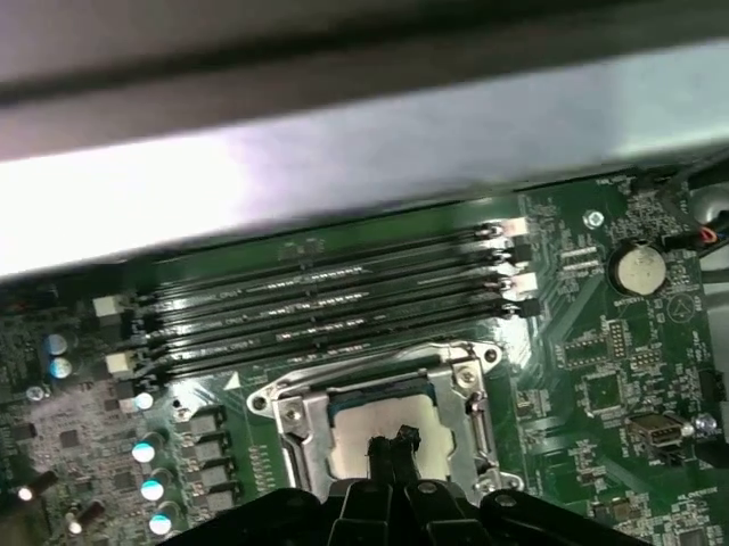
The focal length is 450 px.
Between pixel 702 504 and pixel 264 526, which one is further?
pixel 702 504

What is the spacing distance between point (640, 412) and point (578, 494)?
0.044 meters

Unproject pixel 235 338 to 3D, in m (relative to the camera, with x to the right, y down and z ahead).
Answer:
(-0.050, 0.023, 0.177)

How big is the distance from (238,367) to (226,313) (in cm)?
2.3

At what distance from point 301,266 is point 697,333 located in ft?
0.563

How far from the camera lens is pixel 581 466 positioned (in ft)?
0.628

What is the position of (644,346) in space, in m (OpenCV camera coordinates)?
(0.120, 0.029, 0.191)

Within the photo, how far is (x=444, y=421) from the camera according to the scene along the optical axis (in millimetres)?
179

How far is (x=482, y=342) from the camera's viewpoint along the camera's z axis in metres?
0.185

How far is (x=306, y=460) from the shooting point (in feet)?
0.584

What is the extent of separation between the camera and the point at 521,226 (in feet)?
0.563

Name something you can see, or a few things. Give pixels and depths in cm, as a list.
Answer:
- cpu (383,428): 17.6 cm

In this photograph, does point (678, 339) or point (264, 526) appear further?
point (678, 339)

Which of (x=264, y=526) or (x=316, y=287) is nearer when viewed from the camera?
(x=264, y=526)

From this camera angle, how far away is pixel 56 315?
0.174 meters

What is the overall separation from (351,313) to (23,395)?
13.3cm

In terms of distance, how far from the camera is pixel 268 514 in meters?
0.096

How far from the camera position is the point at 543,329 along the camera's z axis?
18.7 cm
